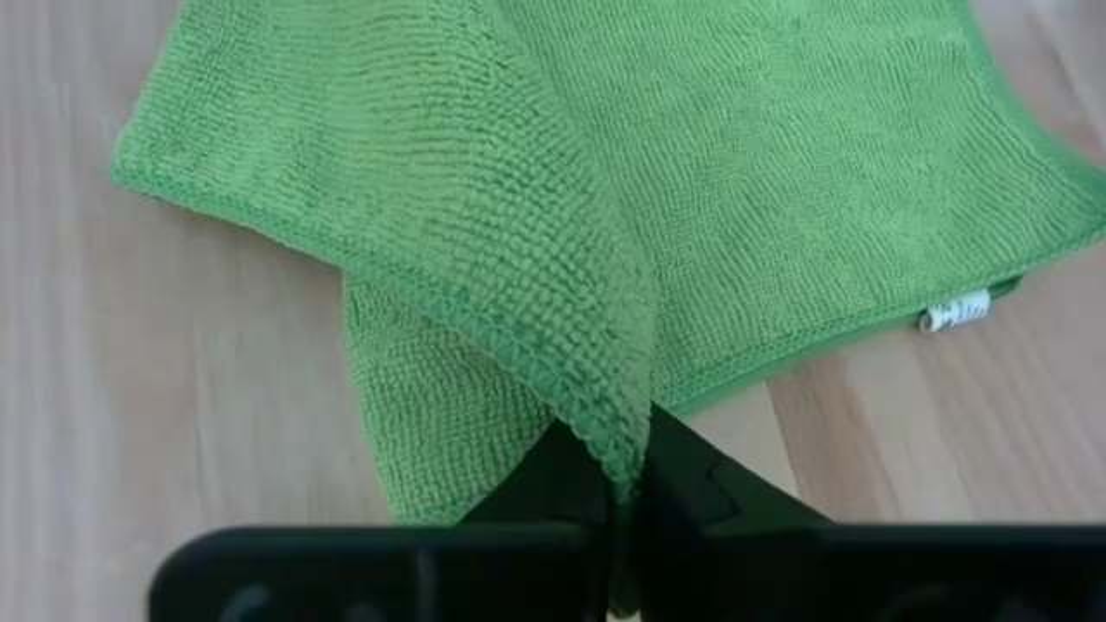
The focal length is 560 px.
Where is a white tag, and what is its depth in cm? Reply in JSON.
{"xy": [951, 313], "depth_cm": 15.6}
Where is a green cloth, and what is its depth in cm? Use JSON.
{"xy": [628, 192], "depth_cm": 15.2}
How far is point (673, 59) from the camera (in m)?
0.17
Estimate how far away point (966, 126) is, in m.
0.17
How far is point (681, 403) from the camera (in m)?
0.14
